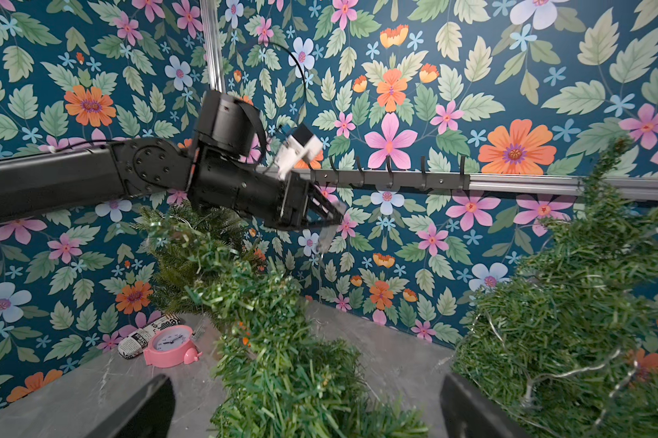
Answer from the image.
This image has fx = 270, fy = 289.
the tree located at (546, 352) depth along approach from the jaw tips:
13.6 centimetres
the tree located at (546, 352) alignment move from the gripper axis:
Right 24.9 centimetres / down 13.5 centimetres
